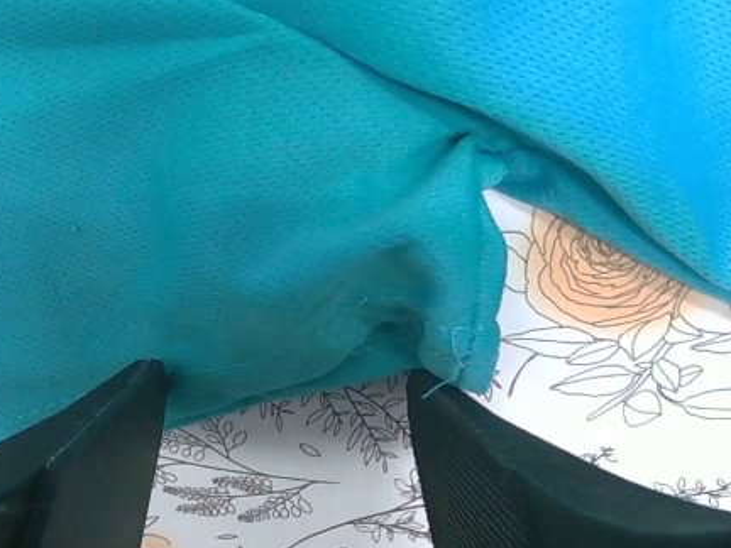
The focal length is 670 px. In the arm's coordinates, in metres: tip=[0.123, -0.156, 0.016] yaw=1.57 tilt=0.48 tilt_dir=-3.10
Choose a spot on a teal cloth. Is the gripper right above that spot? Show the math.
Teal cloth: pixel (83, 132)
Spot straight below the gripper: (280, 380)
Offset right in the image ≈ -0.037 m
Offset up in the image ≈ 0.056 m
Image right, in the arm's axes = (cos(yaw), sin(yaw)) = (cos(1.57), sin(1.57)) = (0.001, 1.000)
Image up, in the arm's axes = (-sin(yaw), cos(yaw)) = (-1.000, 0.001)
Move = offset right × image right + offset up × image up = -0.037 × (0.001, 1.000) + 0.056 × (-1.000, 0.001) = (-0.056, -0.037) m
New position = tip + move = (0.123, -0.156) + (-0.056, -0.037) = (0.067, -0.193) m
Length of the move = √((-0.056)² + (-0.037)²) = 0.067 m
Lined up (within 0.02 m)? 0.067 ≥ 0.02, so no
